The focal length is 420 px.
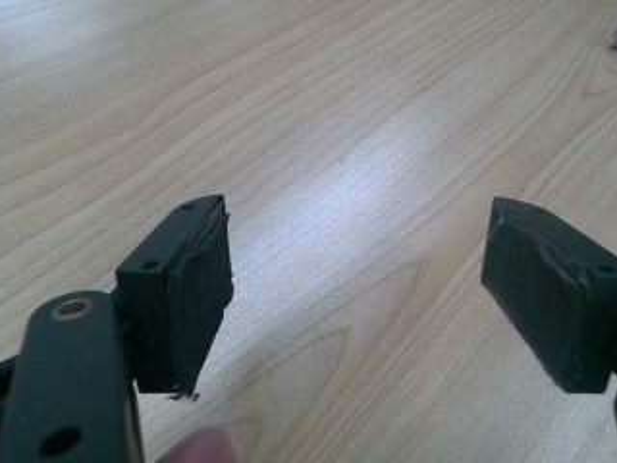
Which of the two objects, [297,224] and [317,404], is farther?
[297,224]

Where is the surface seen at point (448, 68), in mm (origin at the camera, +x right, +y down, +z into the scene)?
(72, -84, 210)

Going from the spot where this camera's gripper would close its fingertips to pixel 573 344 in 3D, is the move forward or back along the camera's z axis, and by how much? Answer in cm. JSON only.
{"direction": "back", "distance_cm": 3.4}

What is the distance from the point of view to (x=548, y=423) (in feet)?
0.44

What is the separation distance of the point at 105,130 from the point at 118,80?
1.15 inches

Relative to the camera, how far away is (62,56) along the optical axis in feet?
0.64

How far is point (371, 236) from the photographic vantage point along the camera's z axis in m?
0.16

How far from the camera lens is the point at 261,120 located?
185 mm

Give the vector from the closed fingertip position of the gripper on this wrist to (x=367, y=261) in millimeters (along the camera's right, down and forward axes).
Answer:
(11, 16, 50)

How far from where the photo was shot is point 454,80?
0.678 feet

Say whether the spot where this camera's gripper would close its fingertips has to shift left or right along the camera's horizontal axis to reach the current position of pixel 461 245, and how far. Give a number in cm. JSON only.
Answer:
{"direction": "right", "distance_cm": 5.0}

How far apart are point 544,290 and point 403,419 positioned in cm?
7.2

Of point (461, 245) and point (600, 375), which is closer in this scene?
point (600, 375)

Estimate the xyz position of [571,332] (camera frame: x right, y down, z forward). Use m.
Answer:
(0.048, 0.018, 0.073)

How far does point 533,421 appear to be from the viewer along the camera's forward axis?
133 mm

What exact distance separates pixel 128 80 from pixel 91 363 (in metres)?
0.16

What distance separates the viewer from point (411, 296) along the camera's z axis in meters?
0.15

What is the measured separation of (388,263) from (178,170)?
0.298 feet

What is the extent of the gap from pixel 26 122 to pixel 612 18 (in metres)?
0.32

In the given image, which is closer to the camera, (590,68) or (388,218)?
(388,218)

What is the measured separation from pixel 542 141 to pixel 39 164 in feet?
0.71

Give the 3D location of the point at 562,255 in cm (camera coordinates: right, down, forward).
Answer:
(4.8, 0.5, 7.6)

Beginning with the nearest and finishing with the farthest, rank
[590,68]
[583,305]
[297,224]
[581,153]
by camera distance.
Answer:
[583,305]
[297,224]
[581,153]
[590,68]

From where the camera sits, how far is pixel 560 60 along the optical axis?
220 mm

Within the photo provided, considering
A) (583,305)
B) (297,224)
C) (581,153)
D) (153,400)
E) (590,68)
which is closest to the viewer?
(583,305)

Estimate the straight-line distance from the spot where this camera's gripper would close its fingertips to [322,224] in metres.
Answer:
0.06

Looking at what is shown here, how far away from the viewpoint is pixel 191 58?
0.20 meters
